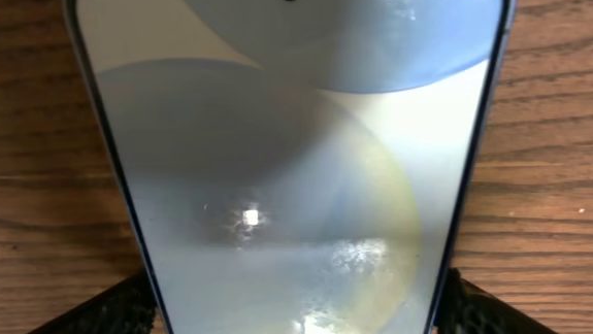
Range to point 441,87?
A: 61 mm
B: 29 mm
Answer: A
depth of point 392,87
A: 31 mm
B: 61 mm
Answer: B
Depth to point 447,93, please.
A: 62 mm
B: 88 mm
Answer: A
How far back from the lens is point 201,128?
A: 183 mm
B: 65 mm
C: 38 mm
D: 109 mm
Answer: B
